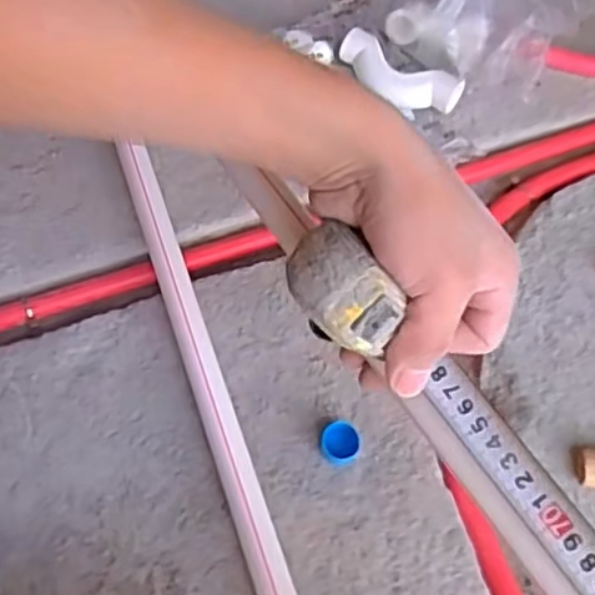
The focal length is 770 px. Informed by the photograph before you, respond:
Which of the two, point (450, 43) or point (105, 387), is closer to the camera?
point (105, 387)

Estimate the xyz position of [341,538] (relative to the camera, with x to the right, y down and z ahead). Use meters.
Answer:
(0.031, 0.168, 0.583)

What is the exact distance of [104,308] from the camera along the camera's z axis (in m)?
0.661

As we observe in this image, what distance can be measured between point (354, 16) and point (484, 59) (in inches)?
5.52

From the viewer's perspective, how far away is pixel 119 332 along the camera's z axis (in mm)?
636

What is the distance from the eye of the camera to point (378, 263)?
0.350 meters

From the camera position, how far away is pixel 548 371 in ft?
2.110

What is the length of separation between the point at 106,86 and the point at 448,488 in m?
0.423

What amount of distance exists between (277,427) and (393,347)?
26.6 centimetres

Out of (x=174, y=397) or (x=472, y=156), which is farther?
(x=472, y=156)

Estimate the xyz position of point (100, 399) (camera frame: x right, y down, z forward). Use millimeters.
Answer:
(-154, 77, 615)

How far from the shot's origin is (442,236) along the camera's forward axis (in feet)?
1.089

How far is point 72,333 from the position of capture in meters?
0.637

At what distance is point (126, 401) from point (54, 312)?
106 mm

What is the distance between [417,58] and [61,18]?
52.9 centimetres

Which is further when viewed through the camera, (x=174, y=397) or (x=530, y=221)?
(x=530, y=221)

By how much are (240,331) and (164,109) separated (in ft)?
1.129

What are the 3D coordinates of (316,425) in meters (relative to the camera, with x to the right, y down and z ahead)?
(0.014, 0.095, 0.612)

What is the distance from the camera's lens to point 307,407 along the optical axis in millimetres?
618

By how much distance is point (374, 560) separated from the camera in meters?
0.577

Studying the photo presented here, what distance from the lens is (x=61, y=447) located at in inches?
23.58
